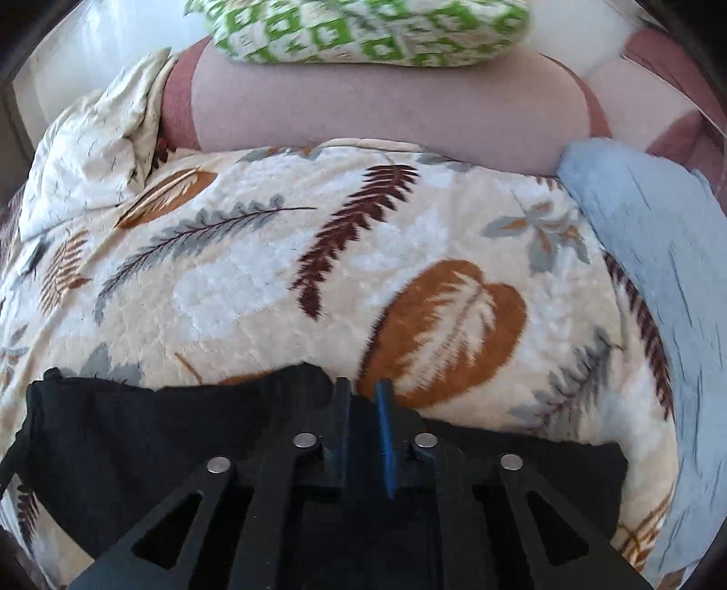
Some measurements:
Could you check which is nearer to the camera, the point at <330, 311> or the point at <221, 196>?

The point at <330, 311>.

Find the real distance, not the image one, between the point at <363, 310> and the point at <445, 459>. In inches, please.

5.8 inches.

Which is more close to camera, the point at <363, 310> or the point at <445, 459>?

The point at <445, 459>.

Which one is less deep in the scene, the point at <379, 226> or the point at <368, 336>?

The point at <368, 336>.

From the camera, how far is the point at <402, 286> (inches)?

8.6 inches.

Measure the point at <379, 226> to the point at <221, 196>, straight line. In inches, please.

7.2 inches.

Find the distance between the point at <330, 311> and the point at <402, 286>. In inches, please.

2.4 inches.

